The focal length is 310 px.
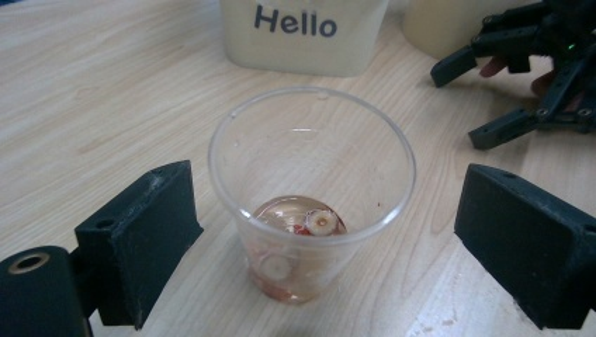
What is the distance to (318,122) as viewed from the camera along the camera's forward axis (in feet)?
0.446

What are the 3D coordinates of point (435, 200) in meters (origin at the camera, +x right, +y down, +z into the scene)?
(0.096, 0.022, 0.211)

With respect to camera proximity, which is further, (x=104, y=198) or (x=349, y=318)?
(x=104, y=198)

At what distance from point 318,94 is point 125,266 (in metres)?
0.092

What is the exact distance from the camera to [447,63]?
0.280 meters

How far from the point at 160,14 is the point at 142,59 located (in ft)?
0.305

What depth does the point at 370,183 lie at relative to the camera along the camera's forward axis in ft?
0.449

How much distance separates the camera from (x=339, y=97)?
125 mm

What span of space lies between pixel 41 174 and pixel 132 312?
0.182m

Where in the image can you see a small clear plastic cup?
[309, 190]

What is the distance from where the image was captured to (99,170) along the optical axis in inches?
7.93

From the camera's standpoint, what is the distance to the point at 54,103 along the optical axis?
0.238 m

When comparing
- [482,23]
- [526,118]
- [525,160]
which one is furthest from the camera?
[482,23]

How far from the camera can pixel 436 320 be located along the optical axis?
0.160 metres

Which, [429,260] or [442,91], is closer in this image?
[429,260]

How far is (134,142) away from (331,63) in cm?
18.0

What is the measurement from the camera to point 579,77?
21.2 cm

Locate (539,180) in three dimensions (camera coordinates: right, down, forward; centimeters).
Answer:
(18.7, 1.0, 23.3)
